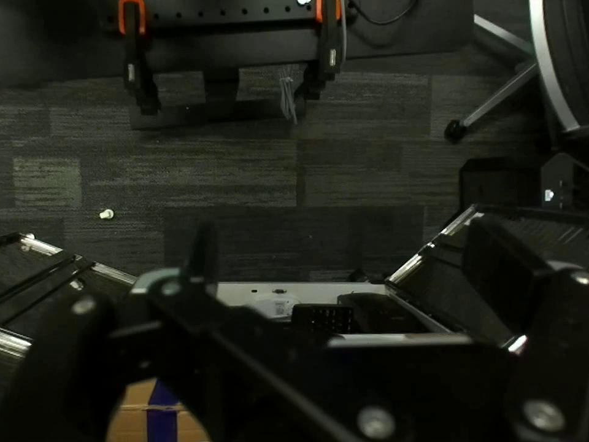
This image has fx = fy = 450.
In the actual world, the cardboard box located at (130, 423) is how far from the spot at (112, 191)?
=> 93.8 cm
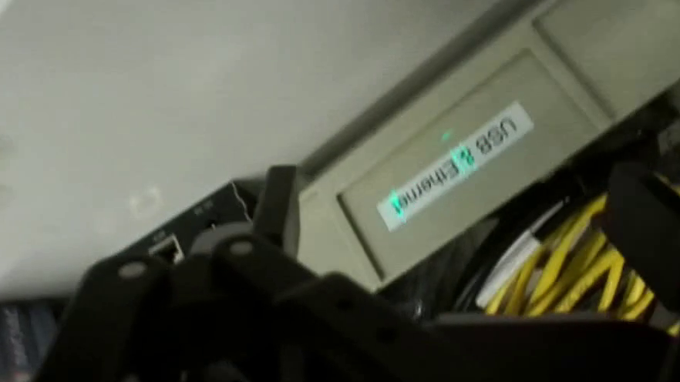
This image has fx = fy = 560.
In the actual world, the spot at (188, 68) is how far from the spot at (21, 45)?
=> 5.5 cm
